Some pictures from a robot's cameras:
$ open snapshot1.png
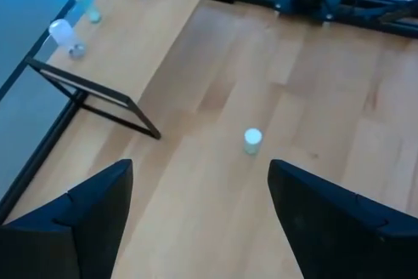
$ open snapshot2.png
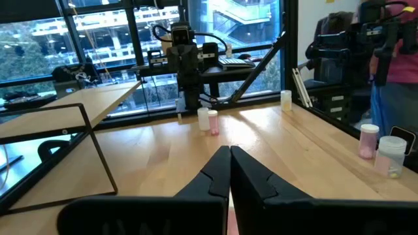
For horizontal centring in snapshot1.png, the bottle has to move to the right.
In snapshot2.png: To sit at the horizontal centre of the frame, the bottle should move left.
